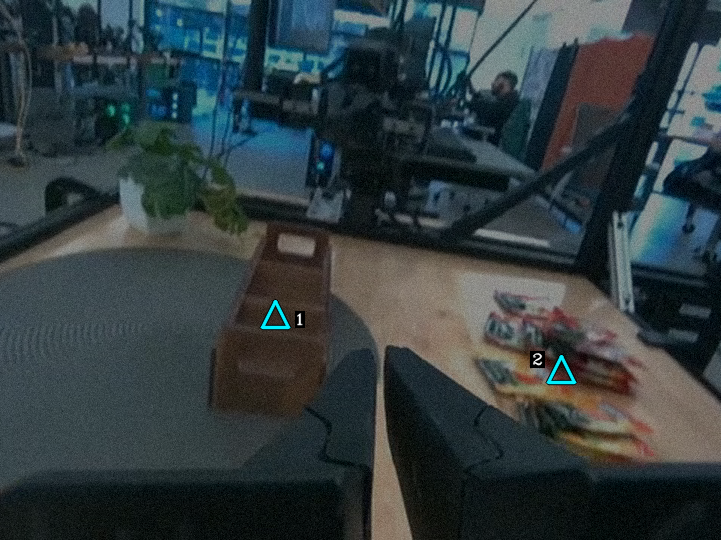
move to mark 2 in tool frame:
8.3 inches right, then 7.4 inches down, then 12.2 inches forward.
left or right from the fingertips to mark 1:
Left.
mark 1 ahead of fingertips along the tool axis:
9.7 inches.
